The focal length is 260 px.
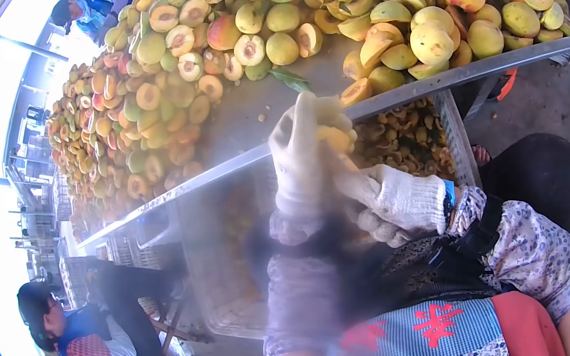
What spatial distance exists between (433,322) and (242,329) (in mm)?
614

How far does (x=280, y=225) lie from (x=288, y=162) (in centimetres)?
7.7

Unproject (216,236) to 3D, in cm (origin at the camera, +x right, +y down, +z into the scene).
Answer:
(-21.5, 17.8, 75.3)

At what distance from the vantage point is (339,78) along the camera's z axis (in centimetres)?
40.0

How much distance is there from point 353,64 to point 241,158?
0.743 feet

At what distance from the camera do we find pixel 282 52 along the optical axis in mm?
388

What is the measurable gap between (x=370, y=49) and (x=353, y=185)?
0.600 feet

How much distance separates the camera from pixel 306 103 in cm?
24.9

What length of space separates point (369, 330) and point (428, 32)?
1.103 feet

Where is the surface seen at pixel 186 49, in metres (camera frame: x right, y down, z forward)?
(-0.201, -0.235, 0.416)

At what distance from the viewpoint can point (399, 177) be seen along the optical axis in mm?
241

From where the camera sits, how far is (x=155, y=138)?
50.8cm

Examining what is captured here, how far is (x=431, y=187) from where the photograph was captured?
221 mm

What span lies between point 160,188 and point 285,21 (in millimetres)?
444

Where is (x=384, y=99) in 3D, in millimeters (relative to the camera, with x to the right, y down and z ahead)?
(122, -98, 289)

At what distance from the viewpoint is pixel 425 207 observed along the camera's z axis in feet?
0.716

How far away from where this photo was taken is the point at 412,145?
56.3cm

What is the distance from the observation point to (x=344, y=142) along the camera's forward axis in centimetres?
28.1
